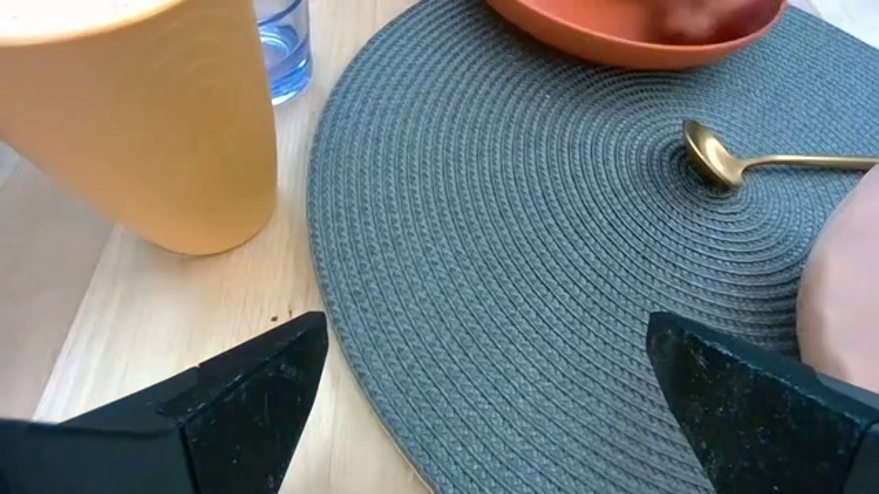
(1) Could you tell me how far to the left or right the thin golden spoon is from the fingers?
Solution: 118 millimetres to the right
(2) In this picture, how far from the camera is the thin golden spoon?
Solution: 205 millimetres
